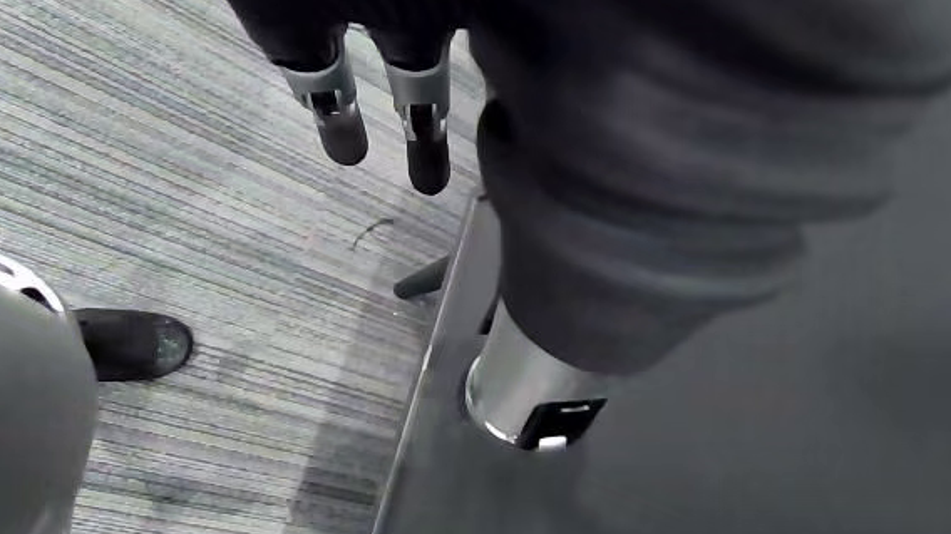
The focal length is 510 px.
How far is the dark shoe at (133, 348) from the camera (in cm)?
47.4
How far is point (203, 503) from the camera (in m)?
0.509
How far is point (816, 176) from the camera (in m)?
0.060
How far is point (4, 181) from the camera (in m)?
0.464
